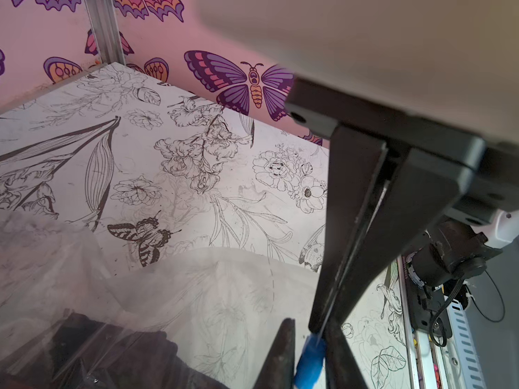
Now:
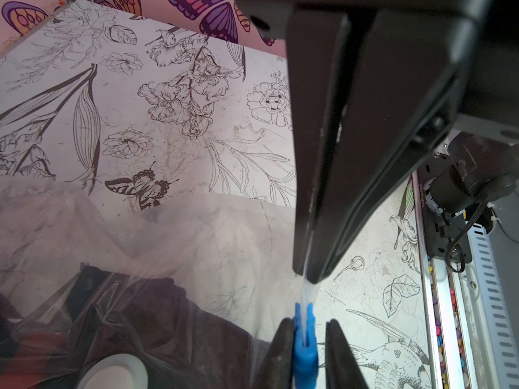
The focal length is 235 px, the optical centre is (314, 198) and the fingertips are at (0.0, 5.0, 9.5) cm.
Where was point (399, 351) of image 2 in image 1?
out of view
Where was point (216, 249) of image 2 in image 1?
[209, 305]
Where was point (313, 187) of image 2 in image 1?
[342, 260]
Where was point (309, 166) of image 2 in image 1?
[341, 243]
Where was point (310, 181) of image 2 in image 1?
[340, 254]
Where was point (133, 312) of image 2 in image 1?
[118, 370]
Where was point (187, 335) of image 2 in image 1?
out of view
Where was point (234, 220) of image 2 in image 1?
[232, 275]
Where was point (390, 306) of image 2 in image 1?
[377, 379]
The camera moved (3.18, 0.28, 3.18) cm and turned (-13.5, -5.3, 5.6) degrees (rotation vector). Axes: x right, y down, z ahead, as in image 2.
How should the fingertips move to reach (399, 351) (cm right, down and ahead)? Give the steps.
In image 1: out of view, so can't triangulate
Depth ≈ 29.1 cm
Right of the camera ≈ 10.7 cm
Down from the camera ≈ 17.8 cm
Offset = (right, down, depth) - fingertips = (10.7, 17.8, 29.1) - (0.0, 5.0, 9.5) = (10.7, 12.8, 19.6) cm
If I closed now, would that point be between the fingertips? no
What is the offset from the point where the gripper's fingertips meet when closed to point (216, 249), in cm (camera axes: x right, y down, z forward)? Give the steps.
In image 1: (209, 305)
Lens distortion: small
Corrected for the turn = (209, 305) rotated by (13.5, 5.3, -5.6) degrees = (248, 249)
Parallax in x = 248 - 216 = 32 px
Pixels from centre = 248 - 314 = -66 px
Depth = (focal length * move right - pixels from centre * move ahead) / parallax = (235 * 3.18 - (-66) * 3.18) / 32 = (747.3 - (-209.88)) / 32 = 957.18 / 32 = 29.9 cm
Right of the camera ≈ -12.5 cm
Down from the camera ≈ 6.0 cm
Offset = (right, down, depth) - fingertips = (-12.5, 6.0, 29.9) - (0.0, 5.0, 9.5) = (-12.5, 1.0, 20.4) cm
If I closed now, would that point be between the fingertips? no
